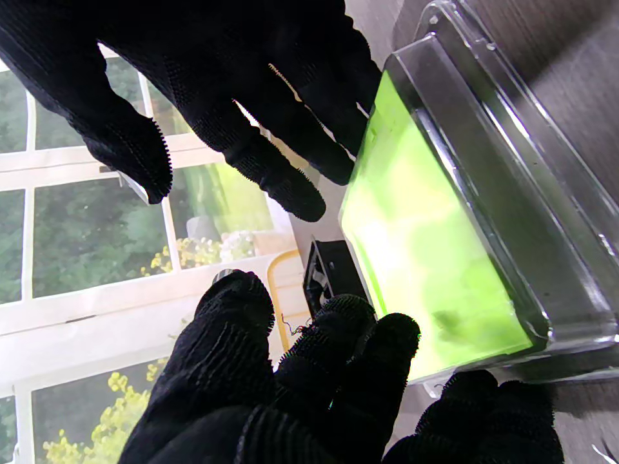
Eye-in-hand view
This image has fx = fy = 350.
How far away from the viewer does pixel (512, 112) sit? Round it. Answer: 4 inches
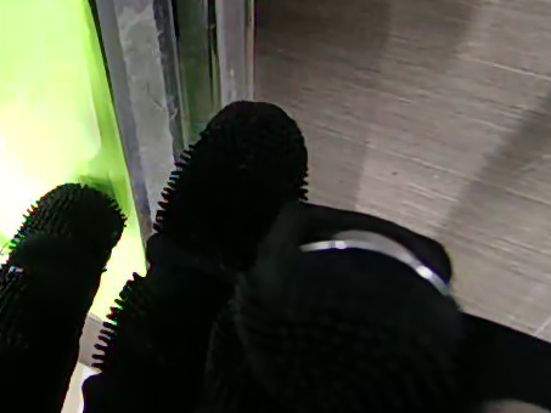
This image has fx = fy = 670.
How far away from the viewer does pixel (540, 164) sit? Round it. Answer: 6 inches
